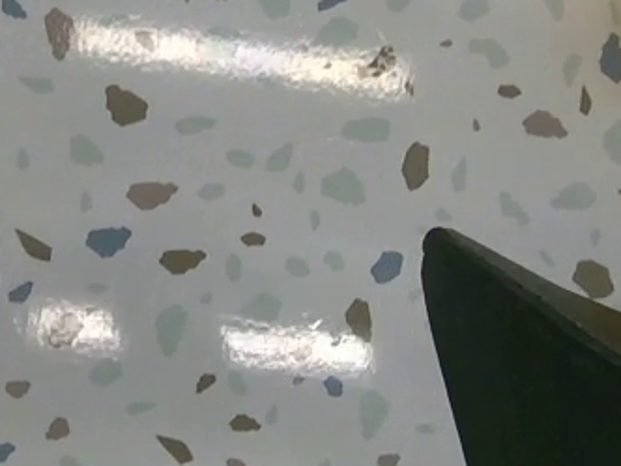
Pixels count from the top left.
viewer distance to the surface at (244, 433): 32.7 centimeters
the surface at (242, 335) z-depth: 32.1 centimeters
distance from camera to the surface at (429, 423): 34.5 centimeters
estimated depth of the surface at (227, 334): 32.0 centimeters
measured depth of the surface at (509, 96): 33.4 centimeters
